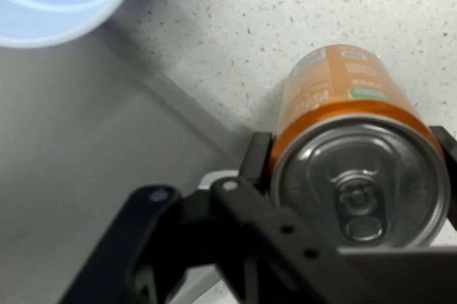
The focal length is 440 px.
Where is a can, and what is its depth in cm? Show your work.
Location: (359, 176)
Endpoints: (273, 146), (439, 146)
Span in pixels = 439 - 273 = 166 px
Physical span ≈ 5.3 cm
Depth = focal length · physical span / span in pixels = 440 · 5.3 / 166 = 14.0 cm
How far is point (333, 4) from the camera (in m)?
0.250
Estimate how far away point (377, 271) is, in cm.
8.9
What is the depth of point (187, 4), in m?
0.252
